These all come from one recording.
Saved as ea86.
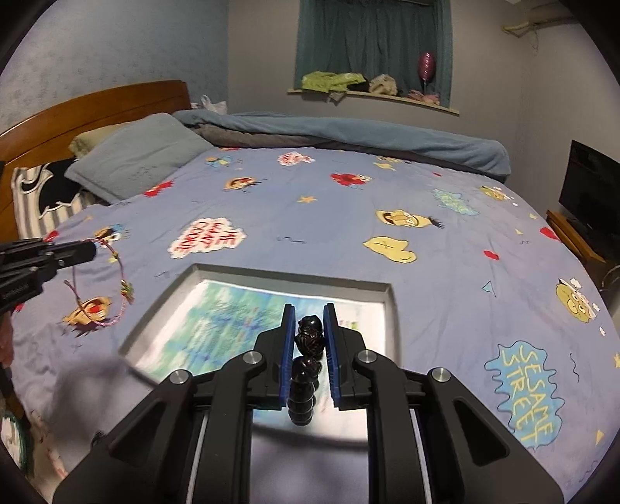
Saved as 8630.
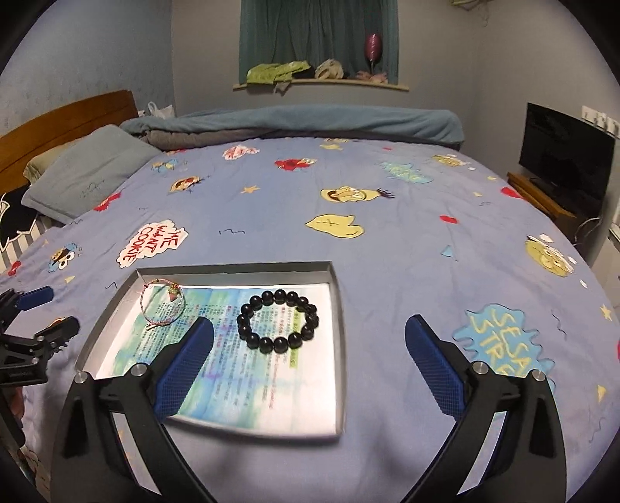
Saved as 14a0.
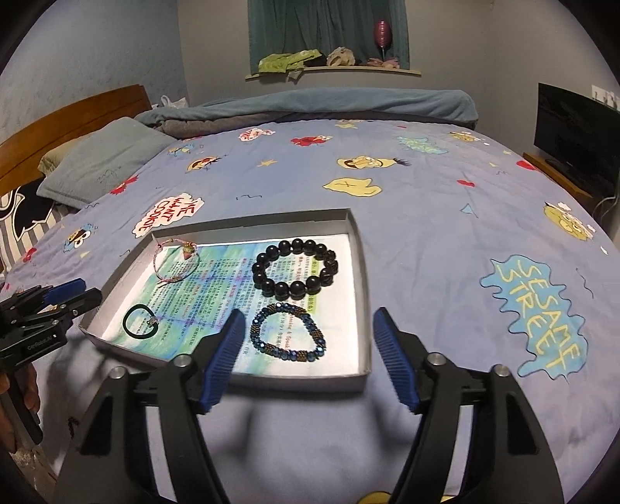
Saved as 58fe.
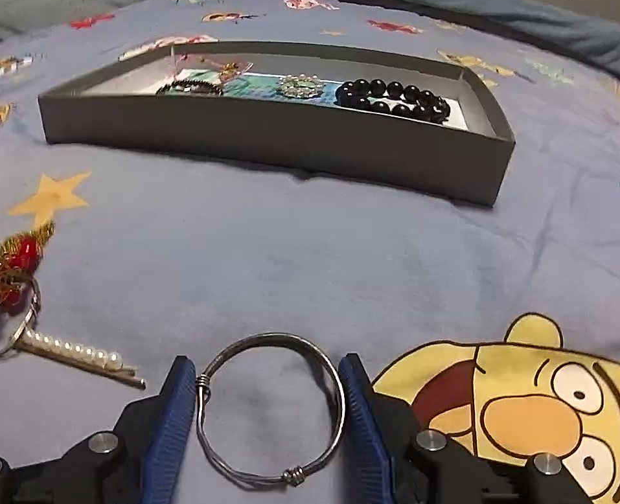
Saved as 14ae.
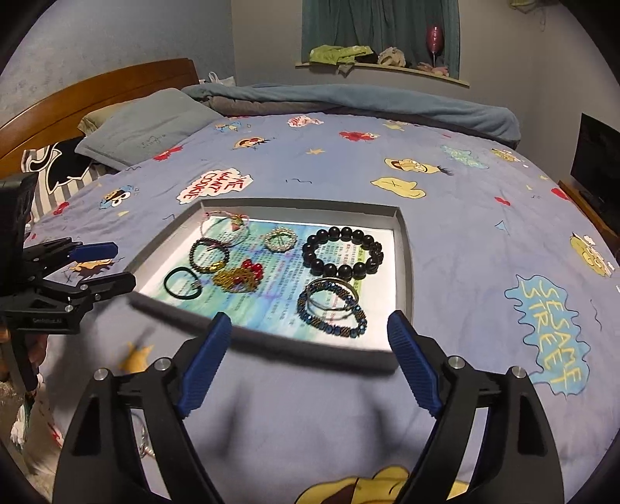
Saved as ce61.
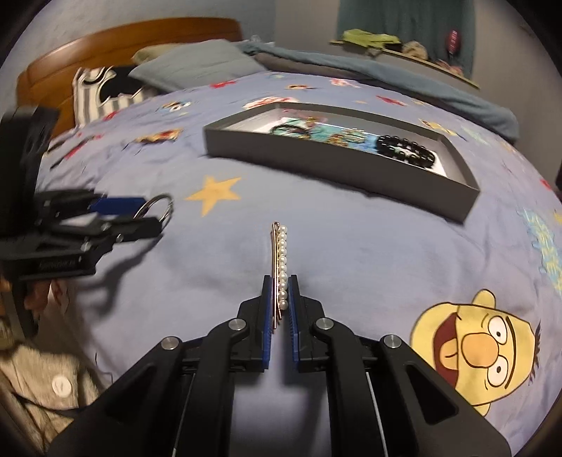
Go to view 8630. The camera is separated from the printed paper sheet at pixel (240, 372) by 206mm.
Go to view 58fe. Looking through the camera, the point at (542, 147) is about 271mm away.
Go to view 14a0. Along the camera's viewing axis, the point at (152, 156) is 840mm out.
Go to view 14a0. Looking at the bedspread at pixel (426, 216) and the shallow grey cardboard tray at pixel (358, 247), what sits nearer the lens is the shallow grey cardboard tray.
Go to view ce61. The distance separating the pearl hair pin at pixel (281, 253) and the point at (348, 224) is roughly 54mm.
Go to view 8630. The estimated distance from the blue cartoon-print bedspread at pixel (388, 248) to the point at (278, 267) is 171mm.
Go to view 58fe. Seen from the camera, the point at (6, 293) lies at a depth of 130mm.
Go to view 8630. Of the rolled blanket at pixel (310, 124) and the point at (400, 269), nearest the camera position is the point at (400, 269).
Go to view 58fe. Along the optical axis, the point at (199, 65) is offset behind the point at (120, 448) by 293mm.
